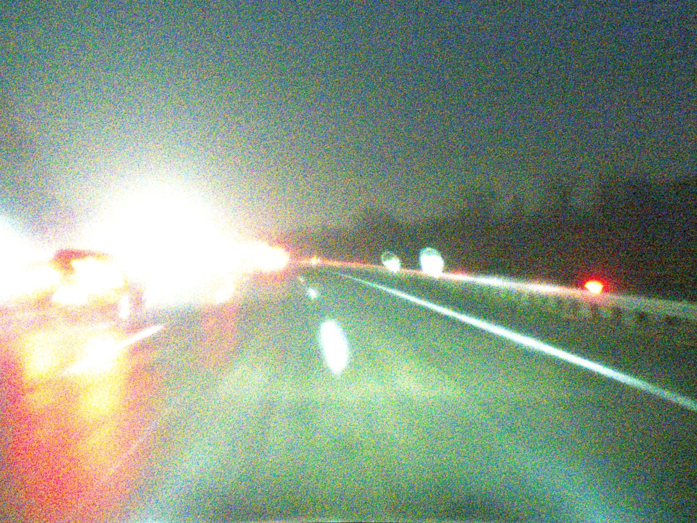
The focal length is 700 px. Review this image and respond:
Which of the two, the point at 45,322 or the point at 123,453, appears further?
the point at 45,322

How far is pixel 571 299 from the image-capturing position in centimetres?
2068

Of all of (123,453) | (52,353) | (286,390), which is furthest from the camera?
(52,353)

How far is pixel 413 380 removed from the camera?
899 cm

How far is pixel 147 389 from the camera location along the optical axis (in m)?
8.39

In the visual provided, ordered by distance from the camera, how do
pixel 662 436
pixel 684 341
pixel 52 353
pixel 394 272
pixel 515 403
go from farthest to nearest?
pixel 394 272, pixel 684 341, pixel 52 353, pixel 515 403, pixel 662 436

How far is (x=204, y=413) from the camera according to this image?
7.08 metres

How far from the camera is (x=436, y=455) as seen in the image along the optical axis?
5646 millimetres

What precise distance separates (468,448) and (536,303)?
18.6 metres

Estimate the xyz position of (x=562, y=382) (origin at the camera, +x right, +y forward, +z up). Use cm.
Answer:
(270, 886, -146)

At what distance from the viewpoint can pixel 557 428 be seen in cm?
651

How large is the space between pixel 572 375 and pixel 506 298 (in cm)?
1824

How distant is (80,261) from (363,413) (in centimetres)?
907

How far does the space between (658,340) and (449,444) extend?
884cm

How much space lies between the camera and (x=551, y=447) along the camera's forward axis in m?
5.80

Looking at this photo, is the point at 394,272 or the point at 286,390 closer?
the point at 286,390

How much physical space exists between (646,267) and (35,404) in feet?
101

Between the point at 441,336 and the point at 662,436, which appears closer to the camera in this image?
the point at 662,436

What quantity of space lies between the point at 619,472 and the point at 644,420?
6.04ft

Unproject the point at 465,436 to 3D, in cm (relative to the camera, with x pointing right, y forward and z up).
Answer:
(104, 622, -147)

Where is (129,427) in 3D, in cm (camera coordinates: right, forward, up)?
(-204, 656, -147)

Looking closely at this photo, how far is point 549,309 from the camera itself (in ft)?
72.3

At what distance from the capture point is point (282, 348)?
1224 cm
